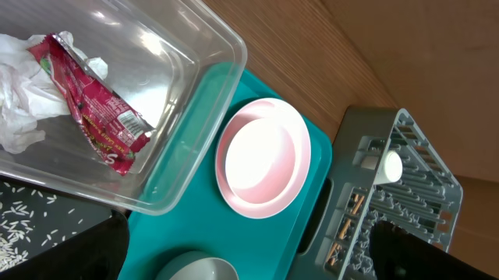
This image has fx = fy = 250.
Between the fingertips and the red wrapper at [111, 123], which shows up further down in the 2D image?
The fingertips

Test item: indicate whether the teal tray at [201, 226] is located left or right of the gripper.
Left

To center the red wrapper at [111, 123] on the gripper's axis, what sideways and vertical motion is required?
Left by 14.3 cm, then down by 2.6 cm

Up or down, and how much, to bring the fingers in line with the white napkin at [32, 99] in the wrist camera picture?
Up by 0.9 cm

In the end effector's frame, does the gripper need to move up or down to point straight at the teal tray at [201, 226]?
Down

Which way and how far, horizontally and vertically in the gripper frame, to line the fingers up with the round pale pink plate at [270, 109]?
Right by 3.1 cm, then down by 5.6 cm

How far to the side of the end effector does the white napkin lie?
Left by 18.6 cm

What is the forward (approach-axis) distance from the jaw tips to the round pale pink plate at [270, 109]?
30.1 cm

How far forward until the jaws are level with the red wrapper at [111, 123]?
17.1 cm

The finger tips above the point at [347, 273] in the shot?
Yes

